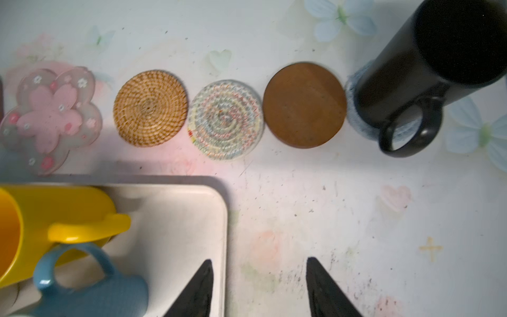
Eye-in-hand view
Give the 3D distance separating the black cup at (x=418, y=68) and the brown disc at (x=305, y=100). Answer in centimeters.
approx 11.6 centimeters
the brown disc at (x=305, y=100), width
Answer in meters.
I'd estimate 0.112 meters.
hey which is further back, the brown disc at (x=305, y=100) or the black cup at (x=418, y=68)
That's the brown disc.
